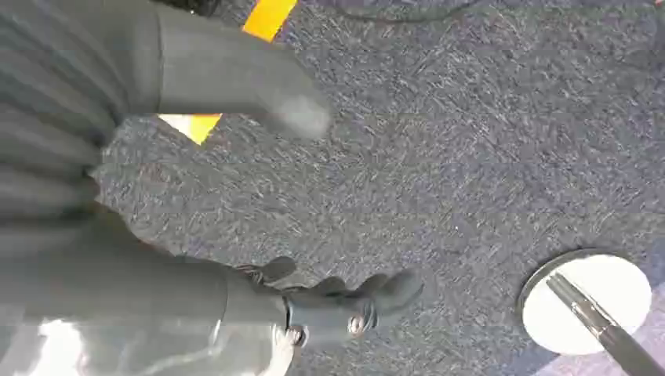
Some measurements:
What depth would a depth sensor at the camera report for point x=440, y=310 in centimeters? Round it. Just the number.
98
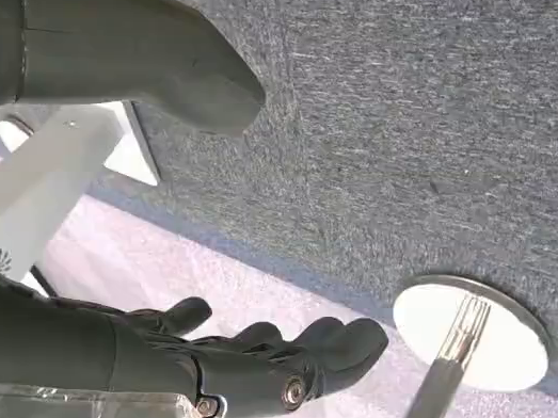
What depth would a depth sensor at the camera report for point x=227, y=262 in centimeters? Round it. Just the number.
146
